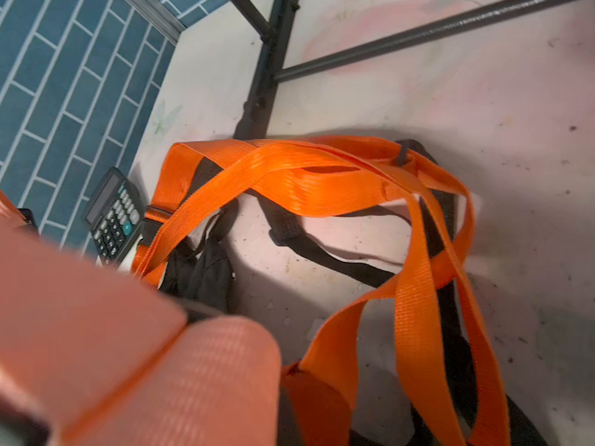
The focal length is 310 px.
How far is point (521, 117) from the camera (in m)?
0.198
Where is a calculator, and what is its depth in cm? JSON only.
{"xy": [113, 215], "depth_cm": 51.9}
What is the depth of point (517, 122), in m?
0.199
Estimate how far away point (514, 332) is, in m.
0.168
